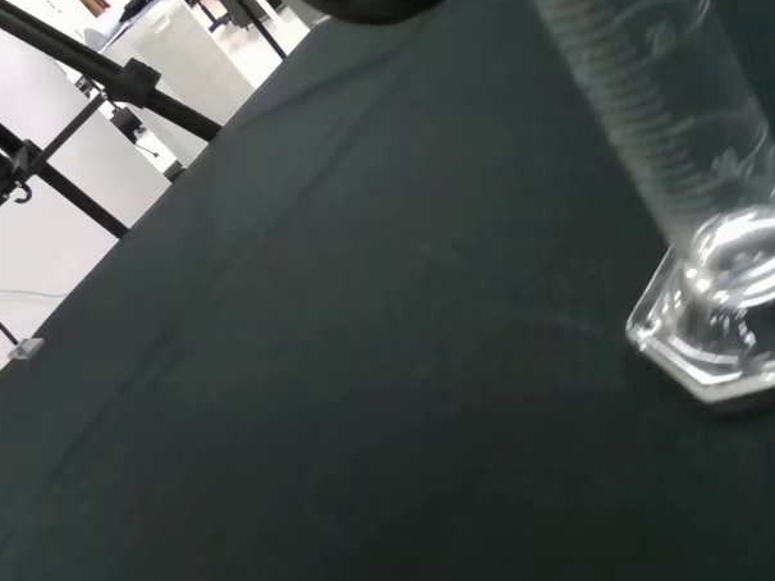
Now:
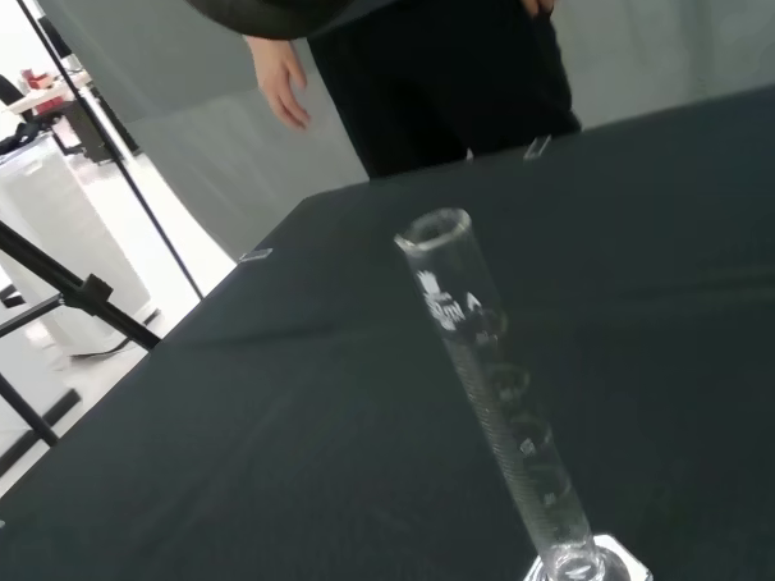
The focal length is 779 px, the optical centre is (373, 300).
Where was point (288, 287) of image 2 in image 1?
[359, 30]
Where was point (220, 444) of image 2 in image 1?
[258, 213]
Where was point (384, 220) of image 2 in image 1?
out of view
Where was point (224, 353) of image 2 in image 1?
[280, 120]
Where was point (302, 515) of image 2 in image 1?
[332, 270]
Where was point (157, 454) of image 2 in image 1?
[195, 240]
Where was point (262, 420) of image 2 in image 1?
[306, 175]
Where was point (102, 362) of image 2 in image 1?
hidden
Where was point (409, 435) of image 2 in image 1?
[482, 141]
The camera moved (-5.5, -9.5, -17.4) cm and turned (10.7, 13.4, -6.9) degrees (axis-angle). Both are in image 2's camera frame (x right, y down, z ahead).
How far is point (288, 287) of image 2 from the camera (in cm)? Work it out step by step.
Same point in image 1: (359, 30)
Lens distortion: small
Without the rotation = (359, 30) rotated by (-10.7, -13.4, 6.9) degrees = (201, 169)
Disparity in y = 169 - 287 = -118 px
Pixels from centre = 169 - 300 = -131 px
Depth = (focal length * move down - pixels from centre * move ahead) / disparity = (779 * (-9.5) - (-131) * (-17.4)) / (-118) = (-7400.5 - 2279.4) / (-118) = -9679.9 / (-118) = 82.0 cm
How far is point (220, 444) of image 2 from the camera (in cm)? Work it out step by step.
Same point in image 1: (258, 213)
Lens distortion: small
Without the rotation = (258, 213) rotated by (-10.7, -13.4, 6.9) degrees = (66, 333)
Disparity in x = 66 - 220 = -154 px
Pixels from centre = 66 - 373 = -307 px
Depth = (focal length * move right - pixels from centre * move ahead) / disparity = (779 * (-5.5) - (-307) * (-17.4)) / (-154) = (-4284.5 - 5341.8) / (-154) = -9626.3 / (-154) = 62.5 cm
